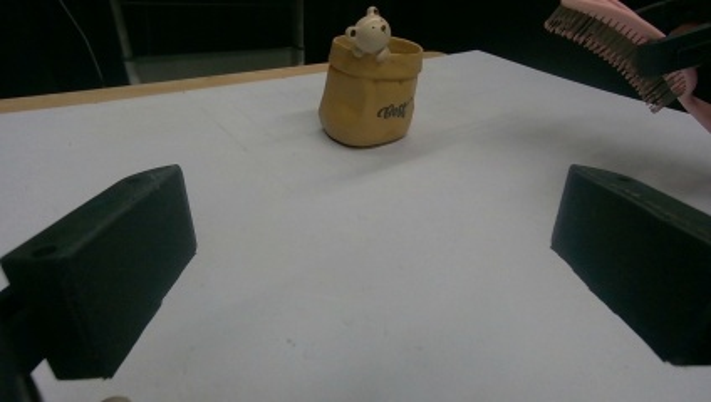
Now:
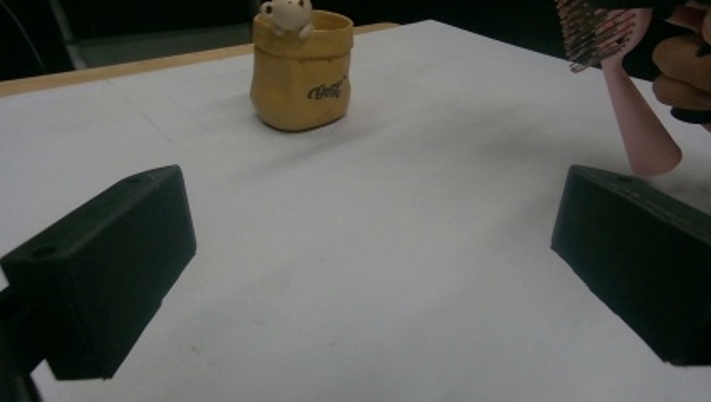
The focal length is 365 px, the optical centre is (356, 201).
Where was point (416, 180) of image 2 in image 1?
[481, 199]
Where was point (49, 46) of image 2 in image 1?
[110, 62]
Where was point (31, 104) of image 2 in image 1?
[120, 111]
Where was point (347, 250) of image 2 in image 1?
[423, 260]
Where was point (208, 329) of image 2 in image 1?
[300, 323]
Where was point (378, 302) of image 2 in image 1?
[457, 311]
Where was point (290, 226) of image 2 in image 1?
[366, 235]
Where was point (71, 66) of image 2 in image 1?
[127, 80]
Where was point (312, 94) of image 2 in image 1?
[381, 113]
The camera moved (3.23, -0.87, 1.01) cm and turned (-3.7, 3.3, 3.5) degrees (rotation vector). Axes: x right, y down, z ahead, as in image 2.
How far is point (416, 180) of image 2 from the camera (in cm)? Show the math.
Same point in image 1: (481, 199)
Lens distortion: small
Without the rotation = (481, 199) rotated by (3.7, -3.3, -3.5) degrees = (457, 169)
Shift in x = 457 - 416 = 41 px
Pixels from centre = 457 - 356 = 101 px
Depth = (focal length × move right - pixels from centre × move ahead) / shift = (365 × 3.23 - 101 × 1.01) / 41 = (1178.95 - 102.01) / 41 = 1076.94 / 41 = 26.3 cm
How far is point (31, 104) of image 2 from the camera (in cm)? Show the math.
Same point in image 1: (120, 111)
Lens distortion: small
Without the rotation = (120, 111) rotated by (3.7, -3.3, -3.5) degrees = (78, 98)
Shift in x = 78 - 31 = 47 px
Pixels from centre = 78 - 356 = -278 px
Depth = (focal length × move right - pixels from centre × move ahead) / shift = (365 × 3.23 - (-278) × 1.01) / 47 = (1178.95 - (-280.78)) / 47 = 1459.73 / 47 = 31.1 cm
